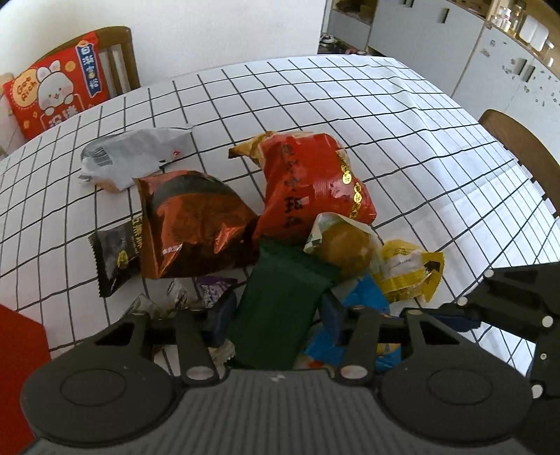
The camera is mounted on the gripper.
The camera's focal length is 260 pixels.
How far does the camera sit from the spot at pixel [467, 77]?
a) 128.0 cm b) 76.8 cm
a) 128.0 cm
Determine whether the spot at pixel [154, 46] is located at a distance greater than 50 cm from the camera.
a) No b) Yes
b) Yes
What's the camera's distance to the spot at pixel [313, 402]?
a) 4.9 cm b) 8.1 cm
a) 4.9 cm
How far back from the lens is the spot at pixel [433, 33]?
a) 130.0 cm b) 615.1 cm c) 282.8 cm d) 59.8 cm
a) 130.0 cm
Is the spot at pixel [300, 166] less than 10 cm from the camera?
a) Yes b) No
b) No
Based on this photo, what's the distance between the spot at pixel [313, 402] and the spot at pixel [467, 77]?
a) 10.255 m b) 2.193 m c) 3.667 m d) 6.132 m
b) 2.193 m
